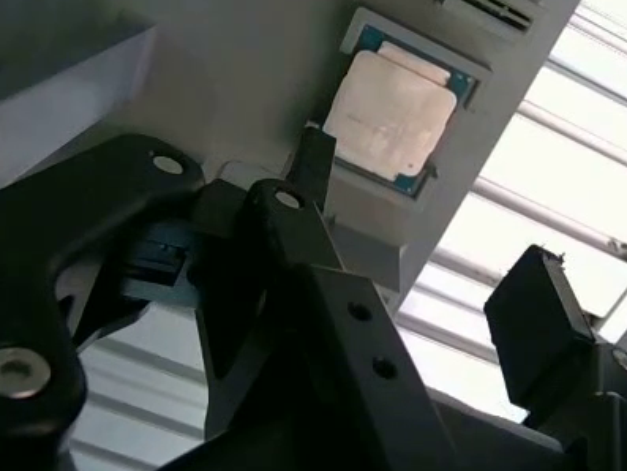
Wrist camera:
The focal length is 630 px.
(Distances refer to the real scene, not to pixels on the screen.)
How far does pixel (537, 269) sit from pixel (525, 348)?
2.0 centimetres
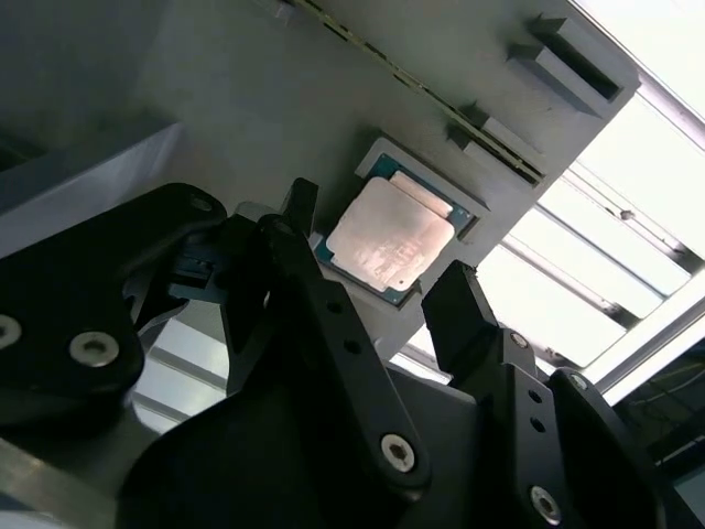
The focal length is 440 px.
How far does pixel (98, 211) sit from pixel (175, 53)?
6.8 centimetres
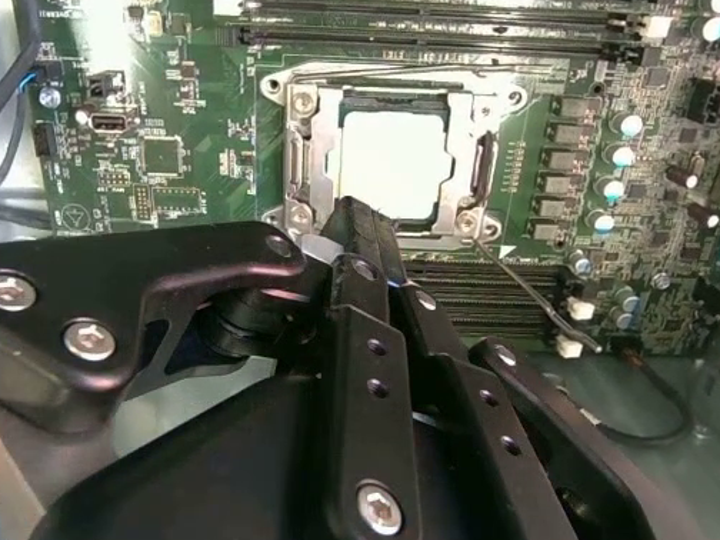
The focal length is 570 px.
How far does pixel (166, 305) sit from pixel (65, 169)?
17.7 centimetres
